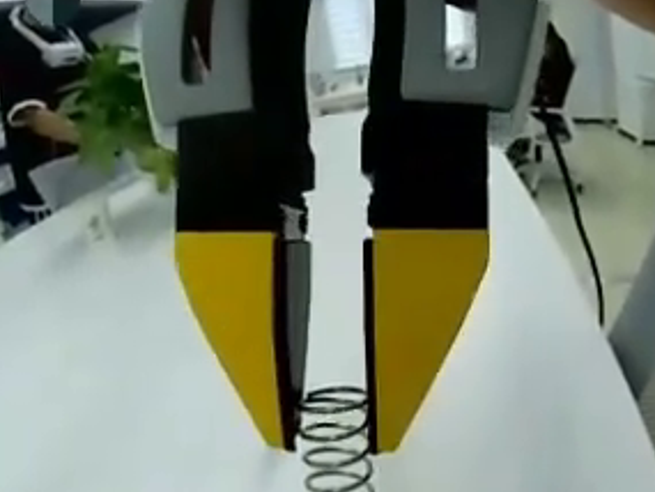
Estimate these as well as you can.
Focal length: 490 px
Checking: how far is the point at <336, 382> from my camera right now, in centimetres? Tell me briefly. The range from the camera to the point at <336, 382> is 30.0cm.
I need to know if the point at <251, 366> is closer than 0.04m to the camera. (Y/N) N
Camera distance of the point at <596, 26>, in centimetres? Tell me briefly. The z-distance from the camera to the point at <596, 26> is 417.9cm.
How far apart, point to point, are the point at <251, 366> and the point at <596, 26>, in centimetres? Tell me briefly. As the crow flies, the point at <251, 366> to the point at <596, 26> is 550.0cm.
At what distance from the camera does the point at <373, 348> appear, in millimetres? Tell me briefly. The distance from the camera to the point at <373, 348> is 84mm.
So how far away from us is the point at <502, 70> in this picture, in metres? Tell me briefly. From where the picture was taken, the point at <502, 70> is about 0.079m away.
